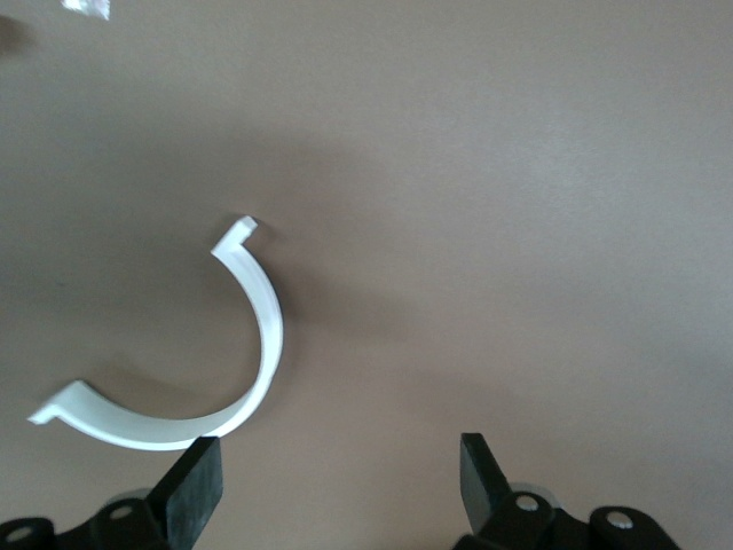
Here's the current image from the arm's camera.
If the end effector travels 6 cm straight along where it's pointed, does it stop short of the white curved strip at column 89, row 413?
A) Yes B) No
A) Yes
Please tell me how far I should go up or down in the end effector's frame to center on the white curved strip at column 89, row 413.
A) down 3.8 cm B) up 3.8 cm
A) down 3.8 cm
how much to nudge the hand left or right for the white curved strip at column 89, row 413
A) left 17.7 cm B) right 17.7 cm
A) left 17.7 cm
